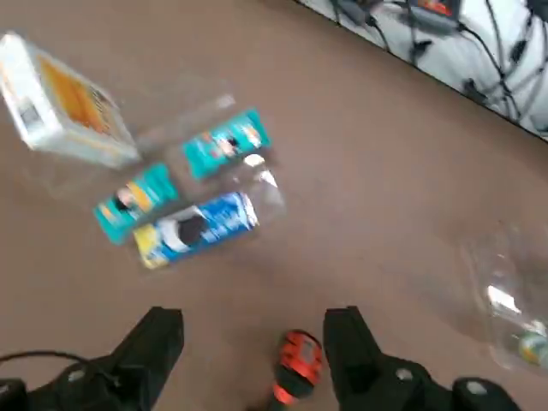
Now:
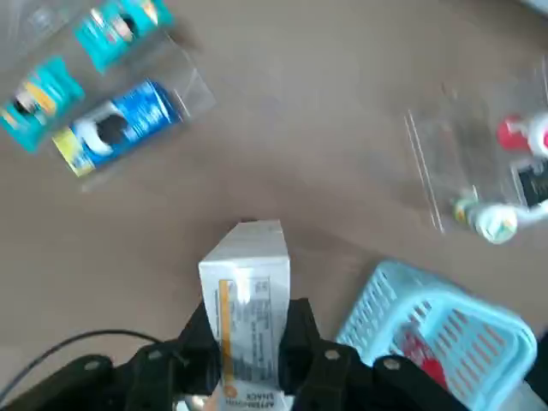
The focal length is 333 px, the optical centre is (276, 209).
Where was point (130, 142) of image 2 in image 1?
[206, 242]
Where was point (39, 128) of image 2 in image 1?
[130, 223]
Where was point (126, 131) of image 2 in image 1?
[204, 232]
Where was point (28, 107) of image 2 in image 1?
[126, 204]
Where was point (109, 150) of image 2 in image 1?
[184, 247]
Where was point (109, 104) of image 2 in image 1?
[193, 208]
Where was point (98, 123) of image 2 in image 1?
[180, 223]
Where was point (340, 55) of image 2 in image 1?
[404, 183]
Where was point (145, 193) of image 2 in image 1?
[201, 290]
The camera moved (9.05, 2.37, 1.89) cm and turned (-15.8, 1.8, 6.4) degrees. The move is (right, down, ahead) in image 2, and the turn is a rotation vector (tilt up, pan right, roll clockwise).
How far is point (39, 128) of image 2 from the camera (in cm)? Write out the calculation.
Match in image 1: (130, 223)
Lens distortion: small
Without the rotation = (130, 223) rotated by (15.8, -1.8, -6.4) degrees = (112, 147)
Disparity in x = 112 - 39 = 73 px
Pixels from centre = 112 - 276 = -164 px
Depth = (focal length * move right - pixels from centre * move ahead) / disparity = (333 * 9.05 - (-164) * 1.89) / 73 = (3013.65 - (-309.96)) / 73 = 3323.61 / 73 = 45.5 cm
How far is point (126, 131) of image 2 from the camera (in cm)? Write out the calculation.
Match in image 1: (204, 232)
Lens distortion: small
Without the rotation = (204, 232) rotated by (15.8, -1.8, -6.4) degrees = (190, 148)
Disparity in x = 190 - 126 = 64 px
Pixels from centre = 190 - 276 = -86 px
Depth = (focal length * move right - pixels from centre * move ahead) / disparity = (333 * 9.05 - (-86) * 1.89) / 64 = (3013.65 - (-162.54)) / 64 = 3176.19 / 64 = 49.6 cm
